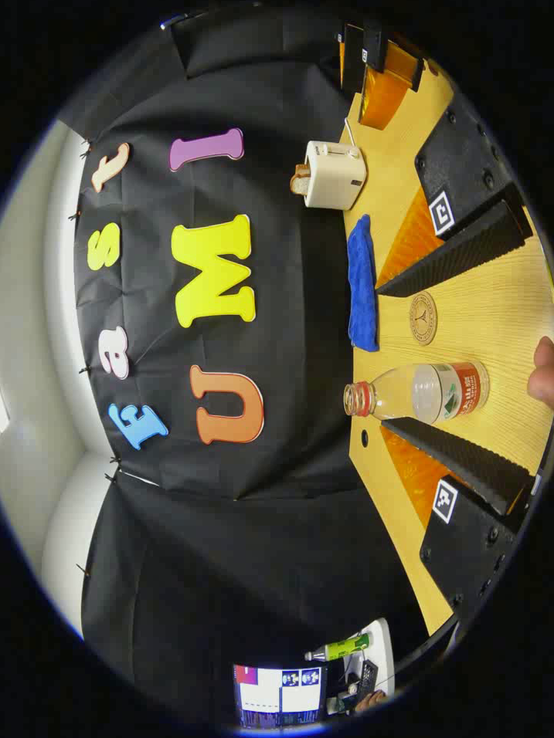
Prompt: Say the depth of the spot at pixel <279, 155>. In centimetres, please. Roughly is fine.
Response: 61

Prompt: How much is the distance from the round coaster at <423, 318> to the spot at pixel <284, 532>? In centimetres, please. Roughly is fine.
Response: 79

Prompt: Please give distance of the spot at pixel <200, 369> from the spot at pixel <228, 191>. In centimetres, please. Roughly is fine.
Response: 61

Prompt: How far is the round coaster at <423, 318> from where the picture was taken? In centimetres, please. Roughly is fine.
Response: 32

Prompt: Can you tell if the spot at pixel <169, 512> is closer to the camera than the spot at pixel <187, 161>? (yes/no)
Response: no

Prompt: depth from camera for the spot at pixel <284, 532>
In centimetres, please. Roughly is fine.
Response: 72

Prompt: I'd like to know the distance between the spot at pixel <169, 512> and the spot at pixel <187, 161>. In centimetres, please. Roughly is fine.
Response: 136

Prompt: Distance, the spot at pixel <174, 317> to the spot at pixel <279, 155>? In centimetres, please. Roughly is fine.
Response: 70

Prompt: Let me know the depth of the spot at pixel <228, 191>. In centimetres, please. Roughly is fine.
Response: 64

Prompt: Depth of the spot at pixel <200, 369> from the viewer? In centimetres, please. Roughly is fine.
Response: 79

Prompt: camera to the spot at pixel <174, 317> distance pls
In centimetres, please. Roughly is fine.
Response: 75

